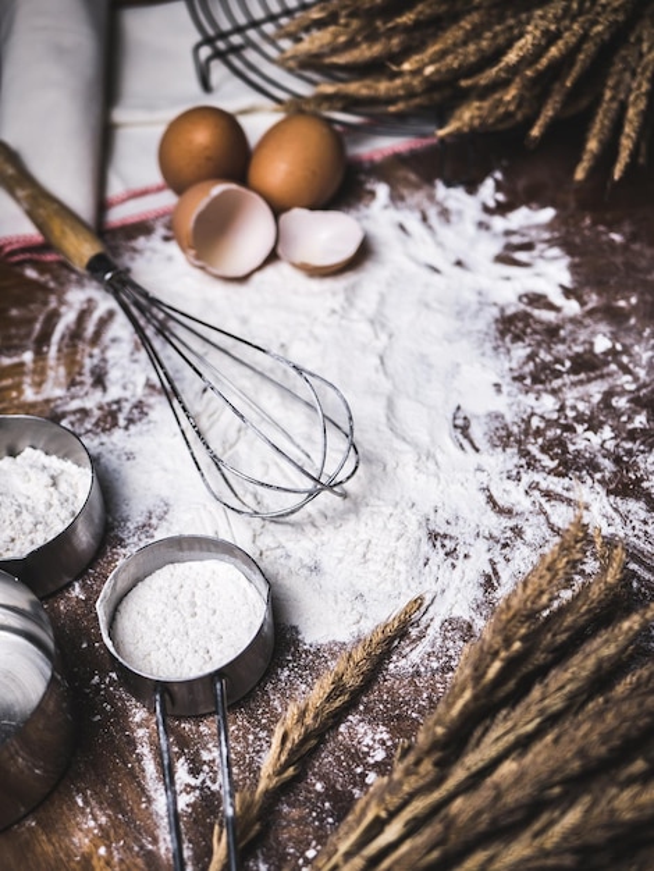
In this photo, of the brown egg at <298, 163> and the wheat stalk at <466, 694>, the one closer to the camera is the wheat stalk.
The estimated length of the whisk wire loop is 16 cm.
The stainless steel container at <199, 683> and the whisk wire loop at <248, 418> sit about 16 cm from each other.
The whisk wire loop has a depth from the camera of 67 cm.
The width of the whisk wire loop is 7 cm.
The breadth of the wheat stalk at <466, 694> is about 2 cm.
